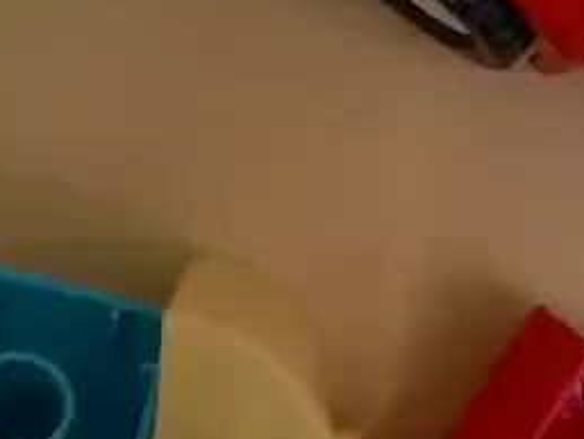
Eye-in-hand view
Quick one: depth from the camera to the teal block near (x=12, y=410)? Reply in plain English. Around 104 mm.
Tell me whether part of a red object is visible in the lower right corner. Yes, it is.
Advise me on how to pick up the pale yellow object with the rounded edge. Grip it gently by its opposite sides, keeping clear of the object right beside it.
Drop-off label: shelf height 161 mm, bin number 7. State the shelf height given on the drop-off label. The shelf height on the label is 161 mm.
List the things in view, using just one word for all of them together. Objects
